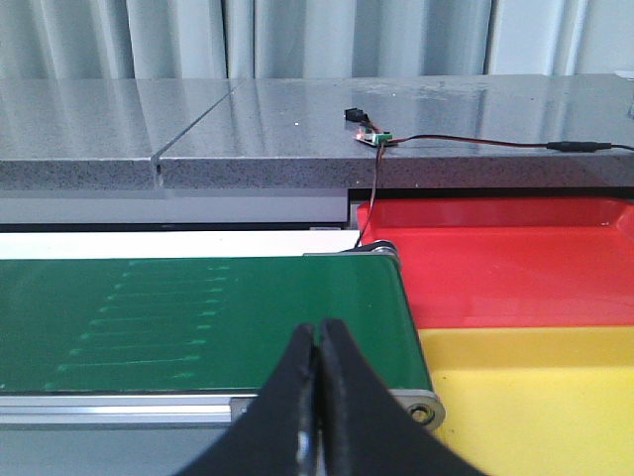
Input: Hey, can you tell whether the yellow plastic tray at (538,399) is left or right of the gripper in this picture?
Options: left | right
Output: right
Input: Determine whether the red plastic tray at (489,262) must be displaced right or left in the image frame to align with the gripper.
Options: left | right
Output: left
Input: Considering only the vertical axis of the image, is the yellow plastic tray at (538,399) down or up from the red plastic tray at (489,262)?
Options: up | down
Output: down
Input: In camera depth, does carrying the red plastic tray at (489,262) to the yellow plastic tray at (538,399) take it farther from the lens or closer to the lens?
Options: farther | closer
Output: closer
